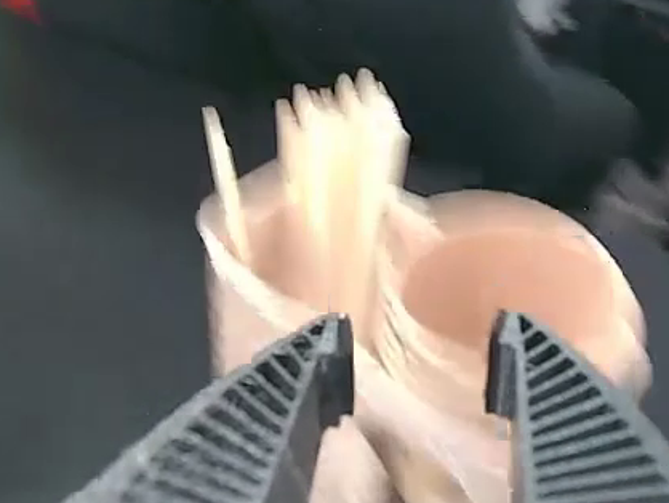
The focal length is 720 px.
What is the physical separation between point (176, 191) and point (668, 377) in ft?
1.022

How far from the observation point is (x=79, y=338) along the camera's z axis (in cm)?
38.6

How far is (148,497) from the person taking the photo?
89 mm

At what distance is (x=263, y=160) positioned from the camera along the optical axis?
501mm

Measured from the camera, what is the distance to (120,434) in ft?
1.166

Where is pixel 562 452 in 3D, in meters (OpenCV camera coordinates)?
(0.029, 0.025, 0.092)

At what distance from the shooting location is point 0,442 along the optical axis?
349mm

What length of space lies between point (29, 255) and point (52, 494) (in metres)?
0.139

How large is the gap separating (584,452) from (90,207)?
1.302ft

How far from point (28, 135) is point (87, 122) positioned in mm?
36

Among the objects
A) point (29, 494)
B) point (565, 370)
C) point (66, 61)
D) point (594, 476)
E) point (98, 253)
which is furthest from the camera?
point (66, 61)

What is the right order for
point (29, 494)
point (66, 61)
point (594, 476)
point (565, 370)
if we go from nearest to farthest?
point (594, 476) → point (565, 370) → point (29, 494) → point (66, 61)

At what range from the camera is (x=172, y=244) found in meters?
0.431

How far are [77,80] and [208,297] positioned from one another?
215mm

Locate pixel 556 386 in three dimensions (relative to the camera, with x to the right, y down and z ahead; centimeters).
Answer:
(3.3, 2.0, 10.7)

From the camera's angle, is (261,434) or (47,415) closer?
(261,434)

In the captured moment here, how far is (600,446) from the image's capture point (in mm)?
93

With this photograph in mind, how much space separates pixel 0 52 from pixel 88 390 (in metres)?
0.294

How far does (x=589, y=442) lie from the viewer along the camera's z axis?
94 millimetres

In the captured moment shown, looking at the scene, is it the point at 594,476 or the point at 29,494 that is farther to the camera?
the point at 29,494

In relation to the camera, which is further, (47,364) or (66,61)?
(66,61)

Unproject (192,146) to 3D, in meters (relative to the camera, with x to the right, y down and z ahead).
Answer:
(-0.094, -0.070, 0.488)

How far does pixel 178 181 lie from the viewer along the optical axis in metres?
0.465
